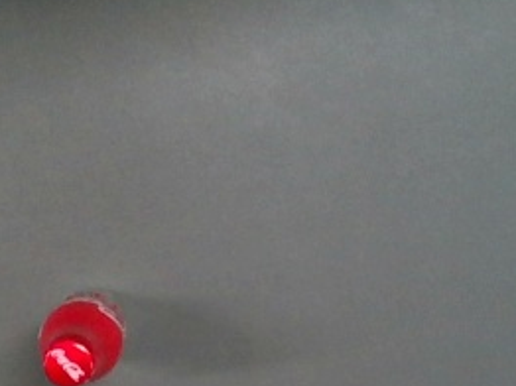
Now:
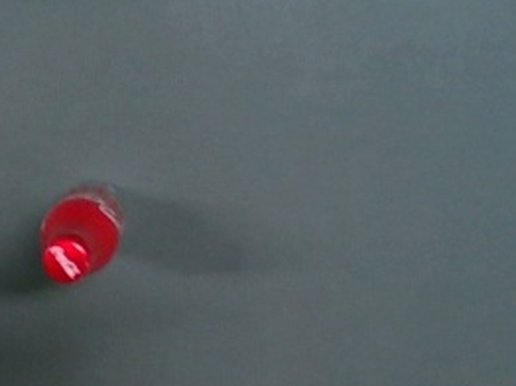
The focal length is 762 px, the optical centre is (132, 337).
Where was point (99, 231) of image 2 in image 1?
[101, 329]
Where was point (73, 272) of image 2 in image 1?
[78, 375]
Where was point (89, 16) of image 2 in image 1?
[67, 124]
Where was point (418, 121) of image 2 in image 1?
[415, 187]
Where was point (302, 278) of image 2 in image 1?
[320, 363]
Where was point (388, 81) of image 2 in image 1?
[378, 152]
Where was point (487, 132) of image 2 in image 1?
[488, 190]
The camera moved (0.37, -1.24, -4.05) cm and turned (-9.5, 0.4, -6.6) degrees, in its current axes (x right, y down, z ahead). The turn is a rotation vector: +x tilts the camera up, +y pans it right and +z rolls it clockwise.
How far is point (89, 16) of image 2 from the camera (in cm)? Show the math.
Same point in image 1: (67, 124)
Lens distortion: small
Without the rotation = (67, 124) rotated by (9.5, -0.4, 6.6) degrees = (91, -27)
Shift in y = -27 - 16 = -43 px
Pixels from centre = -27 - 337 = -364 px
Depth = (focal length * move down - pixels from centre * move ahead) / shift = (762 * (-1.24) - (-364) * (-4.05)) / (-43) = (-944.88 - 1474.2) / (-43) = -2419.08 / (-43) = 56.3 cm
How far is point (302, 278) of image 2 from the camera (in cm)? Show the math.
Same point in image 1: (320, 363)
Lens distortion: small
Without the rotation = (320, 363) rotated by (9.5, -0.4, 6.6) degrees = (318, 258)
Shift in y = 258 - 278 = -20 px
Pixels from centre = 258 - 337 = -79 px
Depth = (focal length * move down - pixels from centre * move ahead) / shift = (762 * (-1.24) - (-79) * (-4.05)) / (-20) = (-944.88 - 319.95) / (-20) = -1264.83 / (-20) = 63.2 cm
